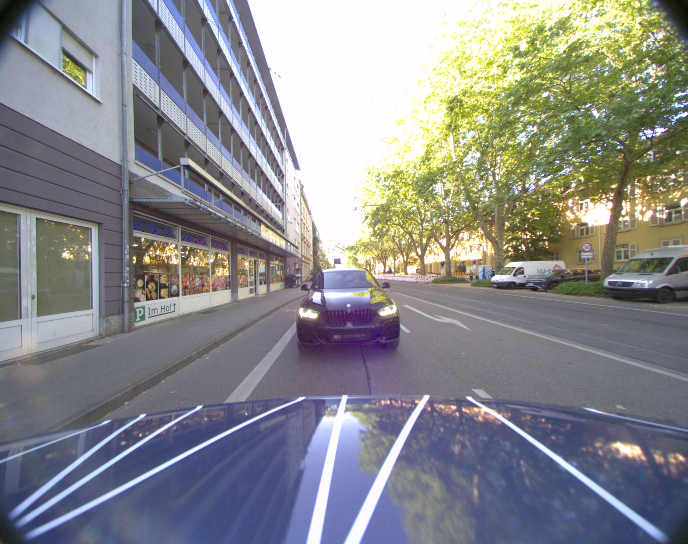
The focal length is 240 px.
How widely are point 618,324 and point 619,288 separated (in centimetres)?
738

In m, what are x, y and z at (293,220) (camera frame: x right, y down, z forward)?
(-6.34, -6.59, 29.38)

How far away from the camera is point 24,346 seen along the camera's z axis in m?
3.96

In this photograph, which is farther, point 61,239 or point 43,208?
point 61,239

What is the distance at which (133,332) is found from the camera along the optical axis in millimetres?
6050

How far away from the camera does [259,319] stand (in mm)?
8606

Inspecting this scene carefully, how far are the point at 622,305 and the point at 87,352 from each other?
19484 mm

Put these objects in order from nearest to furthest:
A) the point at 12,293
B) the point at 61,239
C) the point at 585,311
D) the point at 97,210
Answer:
the point at 12,293 < the point at 61,239 < the point at 97,210 < the point at 585,311

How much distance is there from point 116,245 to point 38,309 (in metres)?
1.80

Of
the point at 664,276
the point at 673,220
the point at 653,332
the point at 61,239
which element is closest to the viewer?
the point at 61,239

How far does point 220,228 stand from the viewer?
859 cm

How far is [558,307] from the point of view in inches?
411

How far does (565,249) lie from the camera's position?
2931 centimetres

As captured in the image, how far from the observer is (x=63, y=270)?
4.56 metres

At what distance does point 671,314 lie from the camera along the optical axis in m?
8.65

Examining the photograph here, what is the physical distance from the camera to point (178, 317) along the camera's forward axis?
7.81 meters

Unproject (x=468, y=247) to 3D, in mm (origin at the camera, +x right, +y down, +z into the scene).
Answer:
(25373, -5683, 49868)

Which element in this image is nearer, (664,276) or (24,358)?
(24,358)

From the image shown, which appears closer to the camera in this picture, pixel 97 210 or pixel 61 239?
pixel 61 239

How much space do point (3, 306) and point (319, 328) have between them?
193 inches

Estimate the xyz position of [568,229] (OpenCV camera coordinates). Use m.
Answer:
(26.68, -5.46, 28.94)

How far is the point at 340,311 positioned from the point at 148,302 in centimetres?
573

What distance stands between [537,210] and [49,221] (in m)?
36.9
